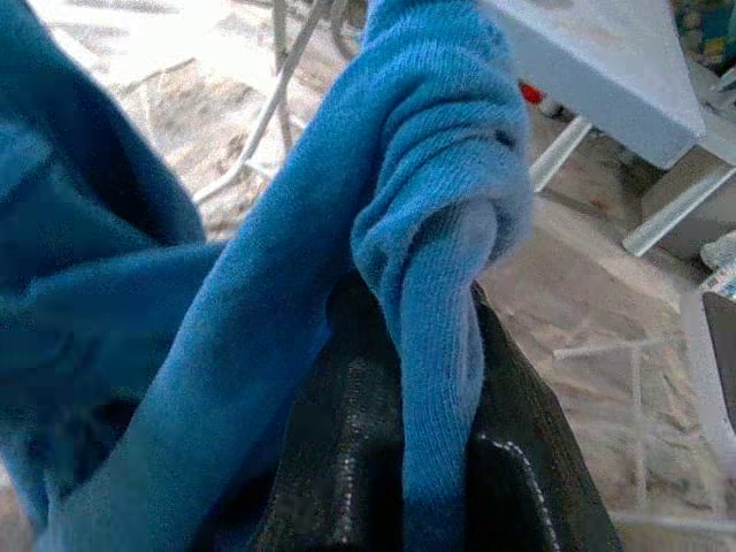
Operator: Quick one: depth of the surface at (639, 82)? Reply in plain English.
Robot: The distance between the lens and the surface at (639, 82) is 43.1 centimetres.
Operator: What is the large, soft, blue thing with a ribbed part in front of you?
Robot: It is a piece of blue fabric, probably a garment.
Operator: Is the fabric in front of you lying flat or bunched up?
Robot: Bunched up
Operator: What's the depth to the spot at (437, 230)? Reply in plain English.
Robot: The camera is separated from the spot at (437, 230) by 5.9 centimetres.
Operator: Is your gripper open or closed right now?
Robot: Closed on some fabric
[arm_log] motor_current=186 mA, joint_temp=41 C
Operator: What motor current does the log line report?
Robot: The log line reports a motor current of 186 mA.
